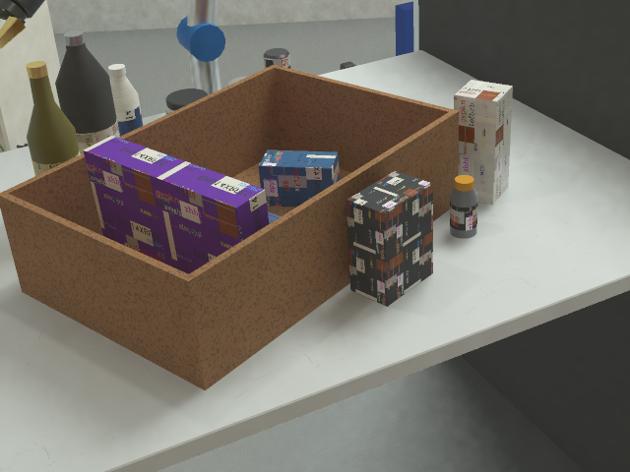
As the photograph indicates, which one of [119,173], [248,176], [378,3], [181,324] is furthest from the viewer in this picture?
[378,3]

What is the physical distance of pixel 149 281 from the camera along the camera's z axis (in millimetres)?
1236

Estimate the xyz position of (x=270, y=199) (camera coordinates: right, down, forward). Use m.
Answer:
(-0.077, -0.063, 1.667)

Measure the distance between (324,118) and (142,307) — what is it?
2.013 ft

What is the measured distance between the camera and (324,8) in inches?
193.92

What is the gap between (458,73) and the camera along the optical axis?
7.060 ft

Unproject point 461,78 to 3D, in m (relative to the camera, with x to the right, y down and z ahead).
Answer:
(0.319, -0.345, 2.126)

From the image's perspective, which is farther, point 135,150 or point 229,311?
point 135,150

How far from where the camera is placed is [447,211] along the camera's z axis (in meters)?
1.63

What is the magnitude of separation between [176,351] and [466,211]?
52.4cm

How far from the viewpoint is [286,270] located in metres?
1.33

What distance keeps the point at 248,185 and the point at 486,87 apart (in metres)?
0.50

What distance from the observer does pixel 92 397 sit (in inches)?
49.81

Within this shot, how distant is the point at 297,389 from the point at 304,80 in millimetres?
681

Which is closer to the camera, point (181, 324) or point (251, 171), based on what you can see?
point (181, 324)

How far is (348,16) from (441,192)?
11.511ft

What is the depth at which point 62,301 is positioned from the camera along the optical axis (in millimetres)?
1418

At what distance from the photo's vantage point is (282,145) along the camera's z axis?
185.4cm

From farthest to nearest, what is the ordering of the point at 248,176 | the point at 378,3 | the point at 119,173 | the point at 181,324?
the point at 378,3
the point at 248,176
the point at 119,173
the point at 181,324

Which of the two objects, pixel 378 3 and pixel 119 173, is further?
pixel 378 3

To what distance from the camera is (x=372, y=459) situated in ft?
7.34

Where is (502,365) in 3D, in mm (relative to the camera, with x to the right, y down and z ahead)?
(455, 314, 2363)

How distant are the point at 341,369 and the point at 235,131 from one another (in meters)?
0.61
